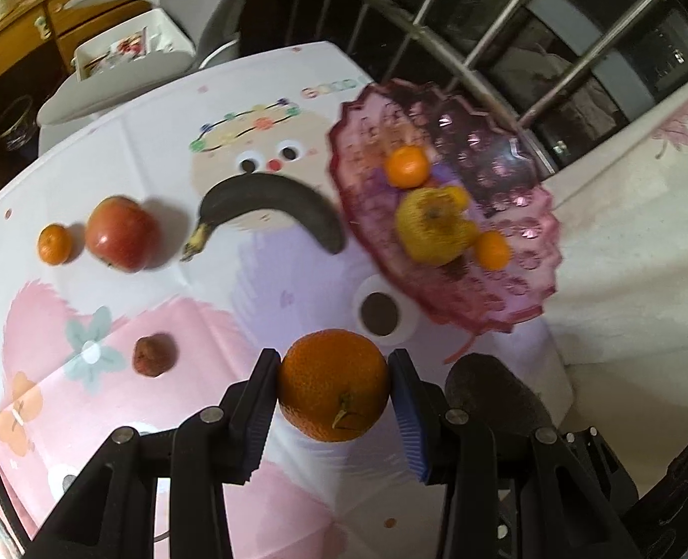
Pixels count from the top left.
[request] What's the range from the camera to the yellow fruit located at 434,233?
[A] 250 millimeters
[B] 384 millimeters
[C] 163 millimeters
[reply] [A]
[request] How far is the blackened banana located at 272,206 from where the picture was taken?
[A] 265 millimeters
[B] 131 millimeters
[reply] [A]
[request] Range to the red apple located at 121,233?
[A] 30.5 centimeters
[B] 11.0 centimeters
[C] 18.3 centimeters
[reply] [C]
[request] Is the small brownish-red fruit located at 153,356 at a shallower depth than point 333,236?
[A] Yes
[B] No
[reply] [A]
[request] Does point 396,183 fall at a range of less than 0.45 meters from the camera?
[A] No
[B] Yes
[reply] [B]
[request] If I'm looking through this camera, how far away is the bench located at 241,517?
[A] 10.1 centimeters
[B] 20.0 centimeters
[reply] [B]
